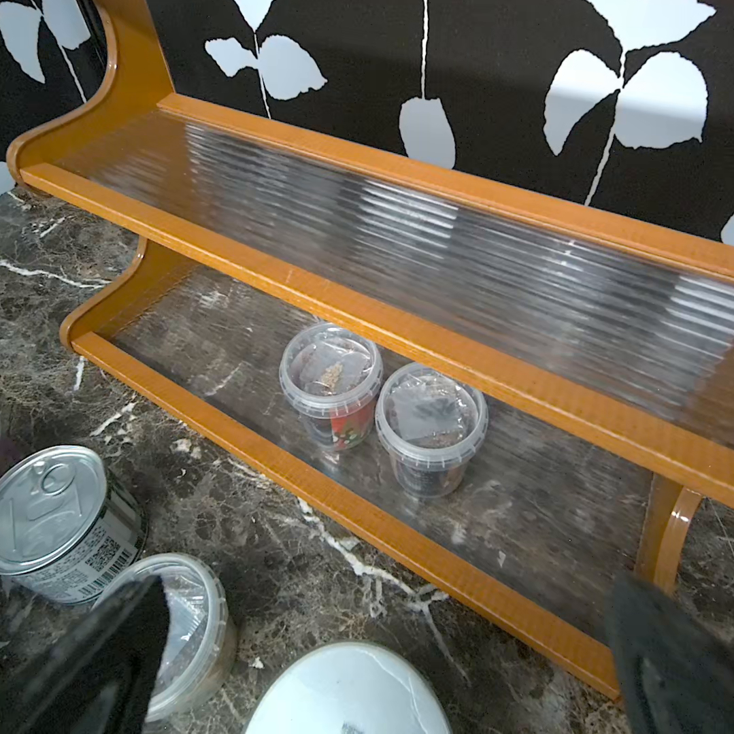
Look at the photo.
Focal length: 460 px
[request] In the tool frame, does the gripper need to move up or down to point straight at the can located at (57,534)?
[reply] Down.
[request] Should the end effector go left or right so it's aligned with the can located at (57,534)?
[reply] Left.
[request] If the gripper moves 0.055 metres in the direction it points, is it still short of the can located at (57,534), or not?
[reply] yes
